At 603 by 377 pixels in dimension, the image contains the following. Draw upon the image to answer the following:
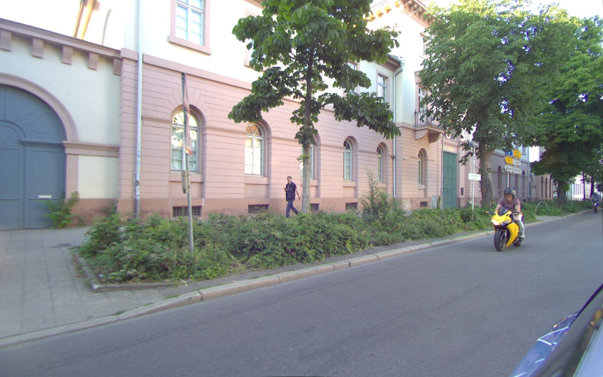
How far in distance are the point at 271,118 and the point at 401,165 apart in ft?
32.7

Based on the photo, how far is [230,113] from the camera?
7.37 metres

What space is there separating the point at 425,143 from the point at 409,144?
2.20m

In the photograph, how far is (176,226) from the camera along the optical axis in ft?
19.9

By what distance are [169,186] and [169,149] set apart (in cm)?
128

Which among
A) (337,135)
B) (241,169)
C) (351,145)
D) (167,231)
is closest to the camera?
(167,231)

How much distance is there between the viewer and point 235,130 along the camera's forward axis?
12.5 metres

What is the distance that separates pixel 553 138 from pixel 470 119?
1922 cm

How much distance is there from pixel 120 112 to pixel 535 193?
52.1 m

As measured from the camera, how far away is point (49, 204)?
30.1 ft

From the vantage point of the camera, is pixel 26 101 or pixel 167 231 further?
pixel 26 101

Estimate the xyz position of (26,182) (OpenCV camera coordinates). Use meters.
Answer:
(-7.79, -0.08, 8.95)

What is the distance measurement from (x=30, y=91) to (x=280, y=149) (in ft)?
28.4

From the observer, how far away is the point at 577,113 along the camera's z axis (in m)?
23.2

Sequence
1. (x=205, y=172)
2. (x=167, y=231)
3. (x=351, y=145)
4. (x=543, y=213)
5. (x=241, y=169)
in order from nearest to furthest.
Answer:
1. (x=167, y=231)
2. (x=205, y=172)
3. (x=241, y=169)
4. (x=351, y=145)
5. (x=543, y=213)

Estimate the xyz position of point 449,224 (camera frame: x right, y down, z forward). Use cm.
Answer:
(550, 136, 1124)

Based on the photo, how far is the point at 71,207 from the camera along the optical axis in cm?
939

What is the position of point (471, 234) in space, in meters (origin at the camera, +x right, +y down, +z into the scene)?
(6.13, 1.69, 10.99)

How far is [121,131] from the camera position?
10.1m

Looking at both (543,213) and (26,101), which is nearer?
(26,101)

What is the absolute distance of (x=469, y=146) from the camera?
15.1 meters

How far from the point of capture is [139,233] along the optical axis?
264 inches

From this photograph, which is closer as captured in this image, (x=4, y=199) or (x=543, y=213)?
(x=4, y=199)
